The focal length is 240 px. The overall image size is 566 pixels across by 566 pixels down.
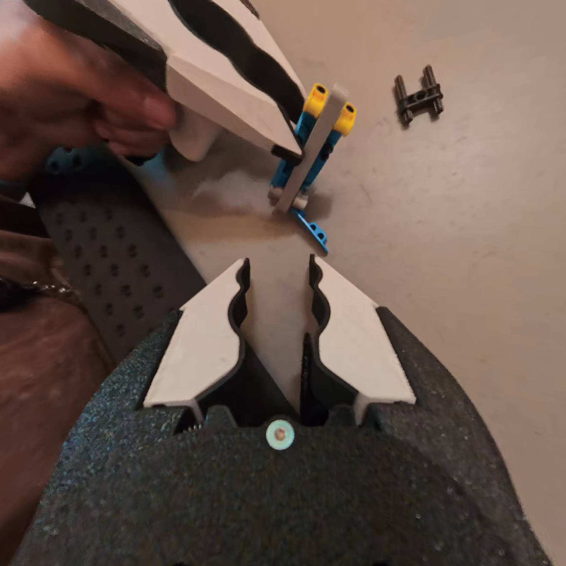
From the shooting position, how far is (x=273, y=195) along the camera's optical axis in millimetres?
147

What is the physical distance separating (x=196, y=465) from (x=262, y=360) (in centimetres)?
12.4

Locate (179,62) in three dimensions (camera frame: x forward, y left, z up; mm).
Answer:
(92, 40, 85)

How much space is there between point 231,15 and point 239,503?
18.1cm

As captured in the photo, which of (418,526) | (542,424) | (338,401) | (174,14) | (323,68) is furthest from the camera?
(323,68)

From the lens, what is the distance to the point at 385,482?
4.5 cm

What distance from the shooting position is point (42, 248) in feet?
0.69

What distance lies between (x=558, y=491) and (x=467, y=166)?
17.4 centimetres

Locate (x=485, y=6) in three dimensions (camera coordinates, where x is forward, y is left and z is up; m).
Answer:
(0.141, -0.121, 0.164)

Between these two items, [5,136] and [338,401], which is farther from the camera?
[5,136]

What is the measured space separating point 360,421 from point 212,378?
43mm

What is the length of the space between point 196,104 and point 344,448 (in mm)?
133

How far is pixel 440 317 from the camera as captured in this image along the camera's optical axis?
0.14 meters

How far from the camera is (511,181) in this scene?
5.18 inches

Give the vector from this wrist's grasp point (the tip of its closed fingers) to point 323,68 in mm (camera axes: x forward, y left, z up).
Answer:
(19, -30, 140)

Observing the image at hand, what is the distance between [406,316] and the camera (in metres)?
0.14

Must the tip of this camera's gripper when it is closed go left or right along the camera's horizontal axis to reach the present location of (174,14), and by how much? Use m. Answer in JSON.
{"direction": "left", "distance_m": 0.044}

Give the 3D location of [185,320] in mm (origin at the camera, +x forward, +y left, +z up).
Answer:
(87, 36, -14)

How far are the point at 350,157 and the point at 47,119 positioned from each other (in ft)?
0.64

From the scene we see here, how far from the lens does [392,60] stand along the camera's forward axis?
0.512 feet

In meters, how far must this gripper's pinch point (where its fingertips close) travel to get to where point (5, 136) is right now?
0.20

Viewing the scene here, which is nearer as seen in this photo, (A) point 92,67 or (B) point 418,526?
(B) point 418,526

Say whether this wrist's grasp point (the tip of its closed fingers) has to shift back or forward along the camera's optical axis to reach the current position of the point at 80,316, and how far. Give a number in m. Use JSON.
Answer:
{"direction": "forward", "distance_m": 0.042}

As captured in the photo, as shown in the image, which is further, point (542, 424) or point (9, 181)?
point (9, 181)

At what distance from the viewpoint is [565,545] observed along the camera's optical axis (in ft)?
0.37

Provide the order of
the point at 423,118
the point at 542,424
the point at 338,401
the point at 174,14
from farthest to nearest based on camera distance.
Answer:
the point at 423,118 → the point at 542,424 → the point at 174,14 → the point at 338,401

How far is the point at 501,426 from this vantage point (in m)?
0.12
